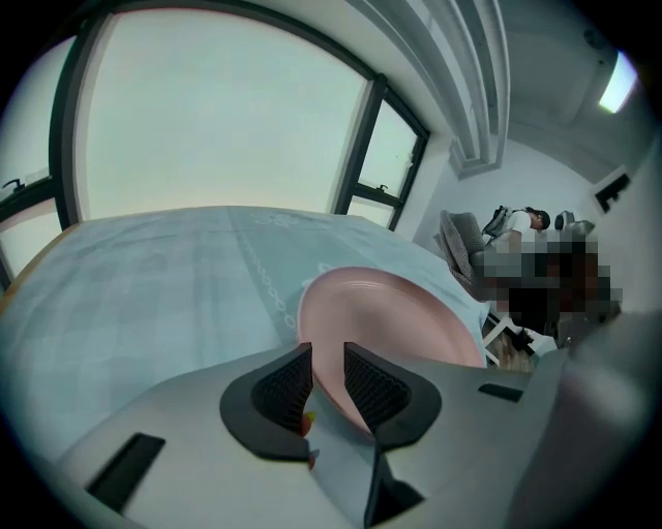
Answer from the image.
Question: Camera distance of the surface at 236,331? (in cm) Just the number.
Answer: 14.4

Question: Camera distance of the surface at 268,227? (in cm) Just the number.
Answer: 40.9

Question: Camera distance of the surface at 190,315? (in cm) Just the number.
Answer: 13.7

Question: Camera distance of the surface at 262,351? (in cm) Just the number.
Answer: 13.4

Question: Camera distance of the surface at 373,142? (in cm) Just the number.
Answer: 104.0

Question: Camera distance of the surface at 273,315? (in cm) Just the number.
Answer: 17.8

